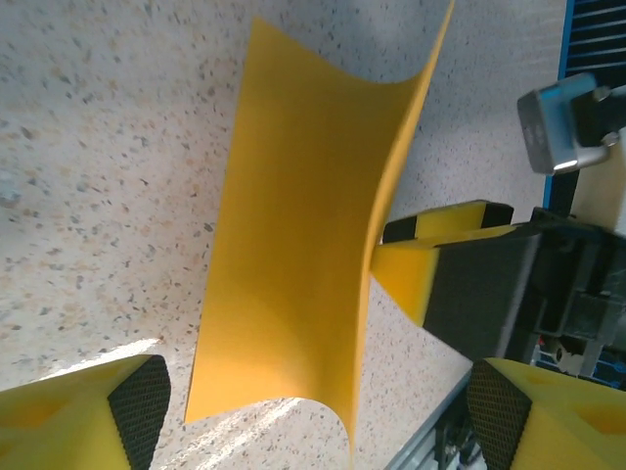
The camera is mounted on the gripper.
**In the gripper's own frame, what is the left/right and up/down move toward the paper at pixel (323, 136)? Roughly is fine.**
right 0 inches; up 1 inch

